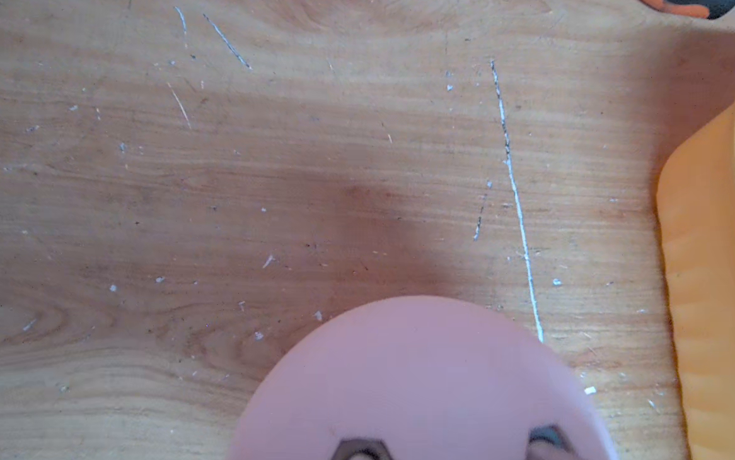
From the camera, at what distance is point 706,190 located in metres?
0.178

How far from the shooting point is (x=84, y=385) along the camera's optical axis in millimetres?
183

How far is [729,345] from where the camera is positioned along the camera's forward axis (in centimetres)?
16.1

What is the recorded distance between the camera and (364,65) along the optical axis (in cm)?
22.9

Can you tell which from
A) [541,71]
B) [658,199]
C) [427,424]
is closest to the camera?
[427,424]

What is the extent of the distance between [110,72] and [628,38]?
277 millimetres

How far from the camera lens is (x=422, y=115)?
0.736 feet

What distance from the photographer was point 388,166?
21.6 cm

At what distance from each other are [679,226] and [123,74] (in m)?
0.277

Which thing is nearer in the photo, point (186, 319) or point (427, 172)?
point (186, 319)

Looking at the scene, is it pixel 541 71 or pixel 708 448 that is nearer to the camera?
pixel 708 448

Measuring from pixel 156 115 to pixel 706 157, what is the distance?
10.03 inches

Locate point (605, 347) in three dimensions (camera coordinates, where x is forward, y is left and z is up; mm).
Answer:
(197, -120, -55)

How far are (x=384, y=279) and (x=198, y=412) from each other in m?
0.096

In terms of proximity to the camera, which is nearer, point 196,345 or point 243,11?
point 196,345

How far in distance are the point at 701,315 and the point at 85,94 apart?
0.985 feet

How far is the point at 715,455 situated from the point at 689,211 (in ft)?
0.346

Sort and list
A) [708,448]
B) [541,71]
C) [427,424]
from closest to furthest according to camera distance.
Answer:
1. [427,424]
2. [708,448]
3. [541,71]

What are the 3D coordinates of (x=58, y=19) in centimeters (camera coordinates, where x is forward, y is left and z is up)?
(22.4, 14.2, 9.0)

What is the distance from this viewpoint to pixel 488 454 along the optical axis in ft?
0.253

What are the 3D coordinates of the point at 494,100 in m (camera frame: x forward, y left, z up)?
(0.229, -0.070, 0.065)

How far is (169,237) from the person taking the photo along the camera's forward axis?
7.91 inches

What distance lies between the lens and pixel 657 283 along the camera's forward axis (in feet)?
0.681
